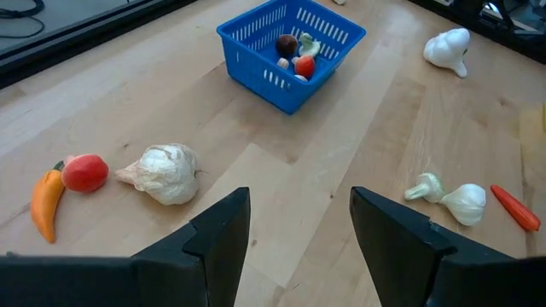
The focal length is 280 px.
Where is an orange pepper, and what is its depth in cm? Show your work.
Position in the image: (45, 203)
Endpoints: (40, 233), (52, 169)
Apparent span = √((52 - 40)² + (233 - 169)²) = 65 px
Actual span ≈ 4.7 cm
Distance from the camera = focal length · actual span / apparent span = 280 · 4.7 / 65 = 20.2 cm
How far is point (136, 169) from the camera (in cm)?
19.3
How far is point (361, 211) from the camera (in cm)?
9.5
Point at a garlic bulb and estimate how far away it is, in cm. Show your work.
Position in the image: (166, 173)
Endpoints: (140, 156), (198, 188)
Apparent span = √((198 - 140)² + (188 - 156)²) = 66 px
Actual span ≈ 4.8 cm
Distance from the camera = focal length · actual span / apparent span = 280 · 4.8 / 66 = 20.4 cm
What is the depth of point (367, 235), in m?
0.091
